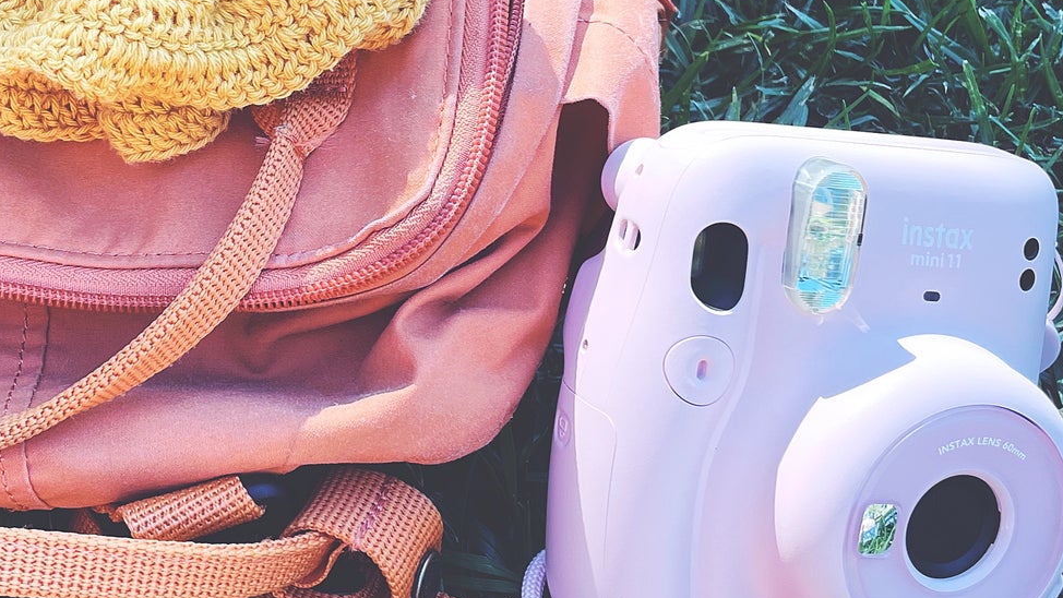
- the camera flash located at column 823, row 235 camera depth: 40.1 centimeters
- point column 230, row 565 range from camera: 41.5 centimeters
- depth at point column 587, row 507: 41.3 centimeters
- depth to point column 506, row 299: 44.2 centimeters
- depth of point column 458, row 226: 42.6 centimeters
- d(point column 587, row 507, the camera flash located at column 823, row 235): 7.5 centimeters
